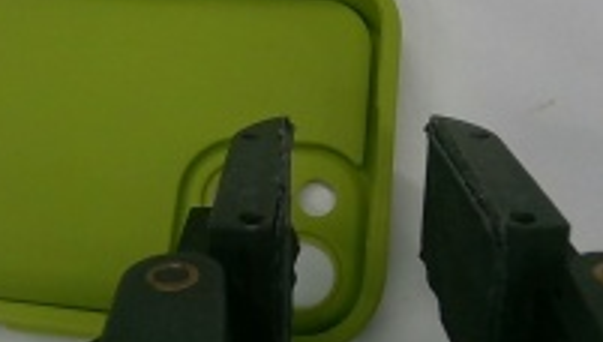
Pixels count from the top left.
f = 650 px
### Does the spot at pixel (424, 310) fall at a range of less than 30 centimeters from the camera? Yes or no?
Yes

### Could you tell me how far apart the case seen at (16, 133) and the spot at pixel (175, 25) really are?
4 centimeters

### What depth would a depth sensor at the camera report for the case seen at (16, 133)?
14 centimeters

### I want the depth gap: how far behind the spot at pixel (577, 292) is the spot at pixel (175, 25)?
7 centimeters

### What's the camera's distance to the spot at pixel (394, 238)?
13 centimeters

